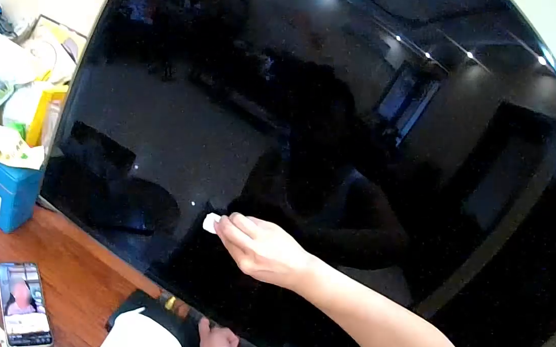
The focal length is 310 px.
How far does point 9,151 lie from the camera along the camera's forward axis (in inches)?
14.60

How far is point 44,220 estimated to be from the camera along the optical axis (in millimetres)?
495

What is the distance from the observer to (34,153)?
0.411 metres

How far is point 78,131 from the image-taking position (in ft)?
4.054

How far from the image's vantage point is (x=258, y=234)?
376mm

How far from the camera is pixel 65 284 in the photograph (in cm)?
41.7
